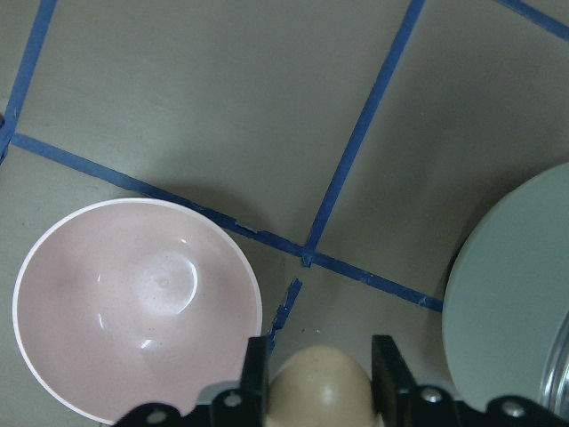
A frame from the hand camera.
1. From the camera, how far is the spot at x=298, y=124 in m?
0.311
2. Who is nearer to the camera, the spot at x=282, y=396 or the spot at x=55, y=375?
spot at x=282, y=396
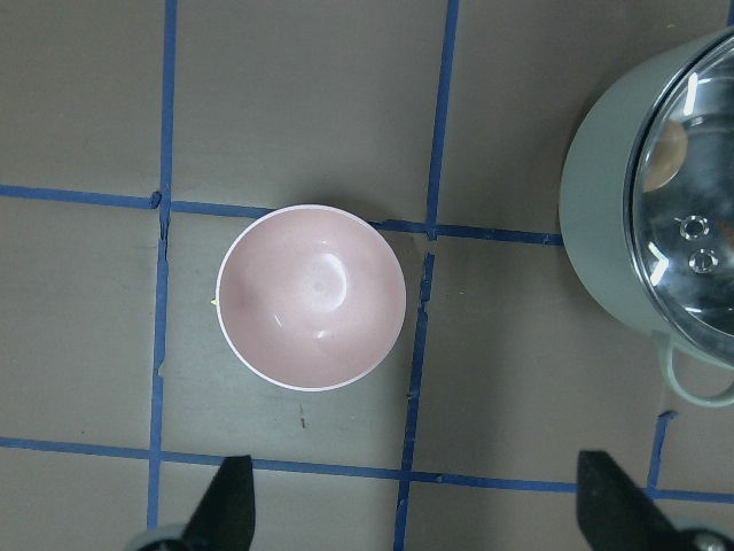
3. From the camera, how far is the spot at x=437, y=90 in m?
0.464
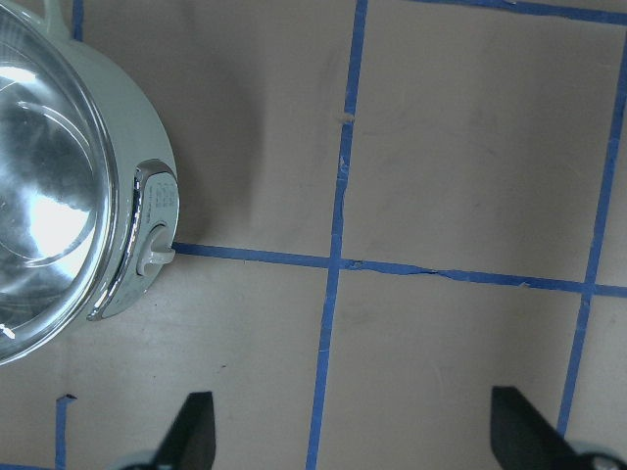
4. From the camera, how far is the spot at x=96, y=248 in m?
0.282
